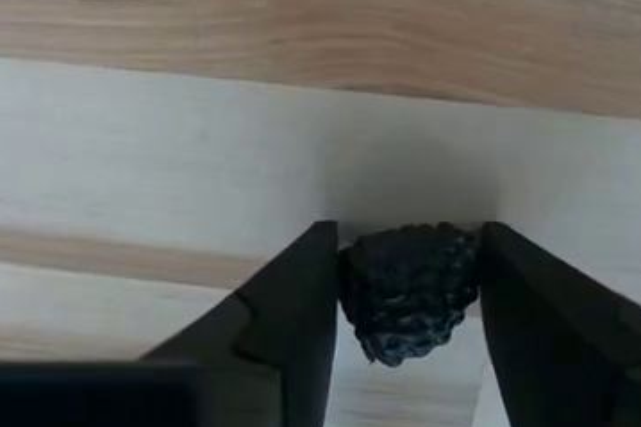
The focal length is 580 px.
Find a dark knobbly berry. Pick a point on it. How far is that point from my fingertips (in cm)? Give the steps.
Where the fingertips would meet: pixel (411, 243), depth ≈ 10.9 cm
Dark knobbly berry: pixel (406, 290), depth ≈ 9.7 cm
Forward = object depth − fingertip depth = 9.7 − 10.9 = -1.2 cm
Right of the fingertips ≈ -0.2 cm
Down from the fingertips ≈ 0.6 cm
Distance = √(forward² + right² + down²) = √((-1.2)² + (-0.2)² + 0.6²) = 1.4 cm
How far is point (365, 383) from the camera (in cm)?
12.5
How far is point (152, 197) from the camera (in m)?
0.11
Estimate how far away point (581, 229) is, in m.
0.11
